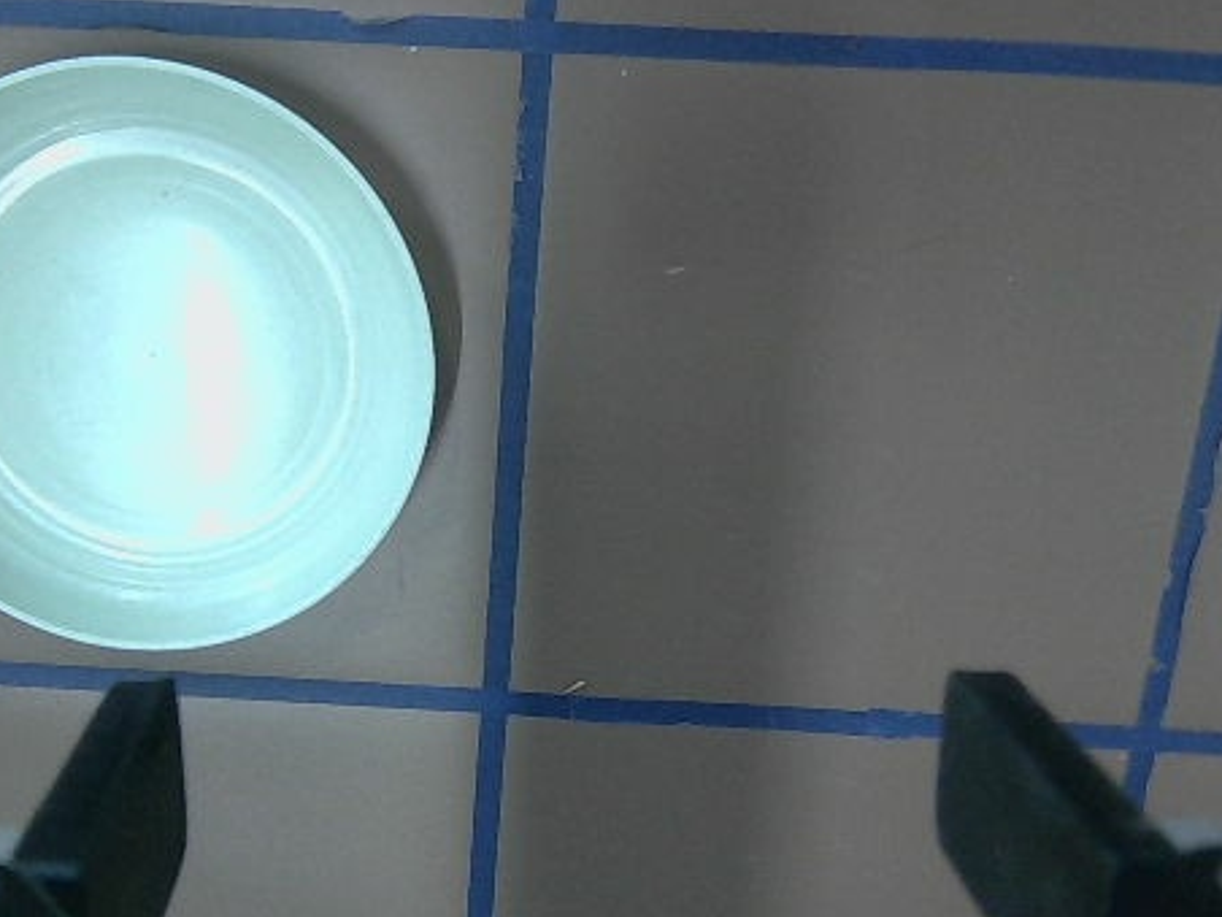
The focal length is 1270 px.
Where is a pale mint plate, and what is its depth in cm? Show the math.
Pixel: (136, 347)
Endpoints: (135, 58), (135, 647)
Size in pixels = 647 - 58 = 589 px
True size ~ 19.5 cm
Distance from the camera = focal length * true size / size in pixels = 1270 * 19.5 / 589 = 42.0 cm
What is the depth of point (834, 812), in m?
0.471
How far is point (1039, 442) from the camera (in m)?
0.432
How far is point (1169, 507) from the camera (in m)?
0.436
